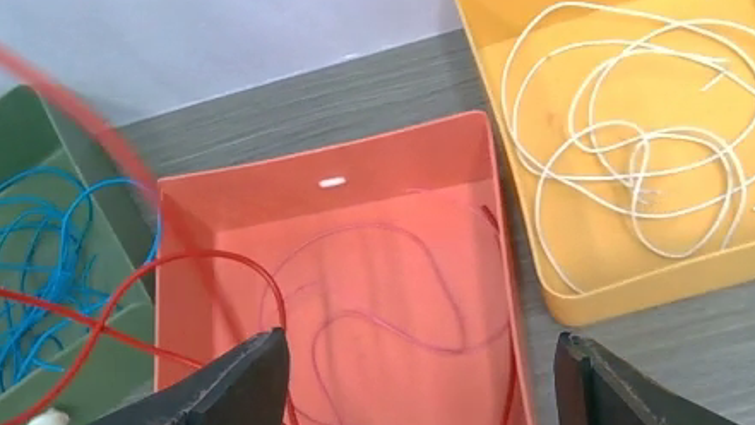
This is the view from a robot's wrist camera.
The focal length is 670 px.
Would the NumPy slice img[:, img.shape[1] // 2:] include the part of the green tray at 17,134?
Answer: No
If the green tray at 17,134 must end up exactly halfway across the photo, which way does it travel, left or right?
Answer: Right
